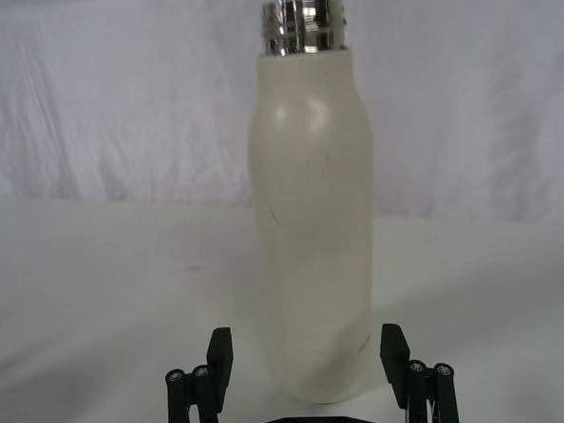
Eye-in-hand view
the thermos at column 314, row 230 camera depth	18.9 cm.
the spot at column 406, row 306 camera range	31.8 cm.
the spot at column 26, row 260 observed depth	46.6 cm.
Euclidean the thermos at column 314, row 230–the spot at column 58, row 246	43.6 cm.
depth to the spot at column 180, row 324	32.6 cm.
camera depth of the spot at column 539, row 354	25.5 cm.
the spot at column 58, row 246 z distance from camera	49.5 cm.
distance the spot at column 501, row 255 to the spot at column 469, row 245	3.3 cm.
